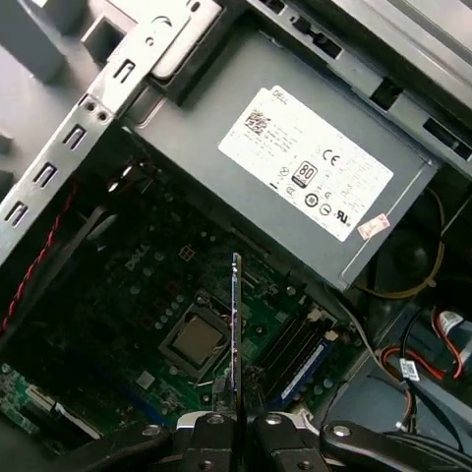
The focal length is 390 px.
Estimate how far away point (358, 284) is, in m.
0.311
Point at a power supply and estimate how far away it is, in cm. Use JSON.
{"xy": [322, 176], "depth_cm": 19.1}
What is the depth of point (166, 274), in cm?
33.3
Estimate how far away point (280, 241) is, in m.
0.192
